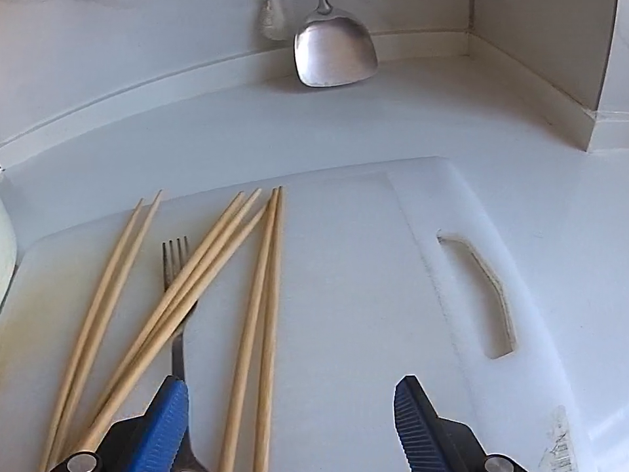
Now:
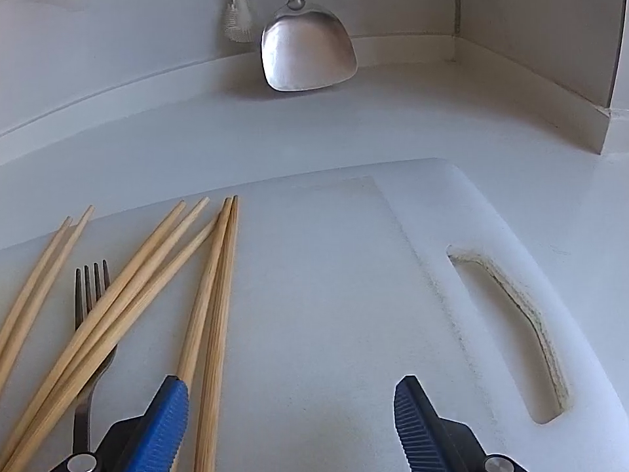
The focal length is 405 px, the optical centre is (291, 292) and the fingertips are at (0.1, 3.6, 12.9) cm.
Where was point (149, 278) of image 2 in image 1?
[219, 252]
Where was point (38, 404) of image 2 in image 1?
[128, 359]
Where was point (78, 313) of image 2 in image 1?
[166, 280]
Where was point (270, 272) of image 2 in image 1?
[309, 249]
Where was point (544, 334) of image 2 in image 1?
[505, 298]
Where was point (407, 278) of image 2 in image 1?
[406, 255]
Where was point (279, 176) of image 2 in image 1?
[314, 168]
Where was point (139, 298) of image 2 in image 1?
[211, 268]
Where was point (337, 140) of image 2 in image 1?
[360, 136]
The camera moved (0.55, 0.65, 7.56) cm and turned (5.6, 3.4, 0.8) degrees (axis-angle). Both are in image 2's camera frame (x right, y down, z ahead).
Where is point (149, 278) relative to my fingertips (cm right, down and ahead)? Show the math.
Match in image 1: (219, 252)
Lens distortion: too large to triangulate
Estimated depth ~ 18.4 cm
Right of the camera ~ -6.8 cm
Down from the camera ~ -0.6 cm
From the fingertips = (right, down, depth) - fingertips = (-6.8, -0.6, 18.4) - (0.1, 3.6, 12.9) = (-6.9, -4.2, 5.5) cm
Between the fingers? no
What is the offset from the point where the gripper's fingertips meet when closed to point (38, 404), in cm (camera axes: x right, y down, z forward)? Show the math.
Match in image 1: (128, 359)
Lens distortion: too large to triangulate
Estimated depth ~ 14.2 cm
Right of the camera ~ -10.7 cm
Down from the camera ~ 4.7 cm
From the fingertips = (right, down, depth) - fingertips = (-10.7, 4.7, 14.2) - (0.1, 3.6, 12.9) = (-10.8, 1.1, 1.3) cm
Between the fingers? no
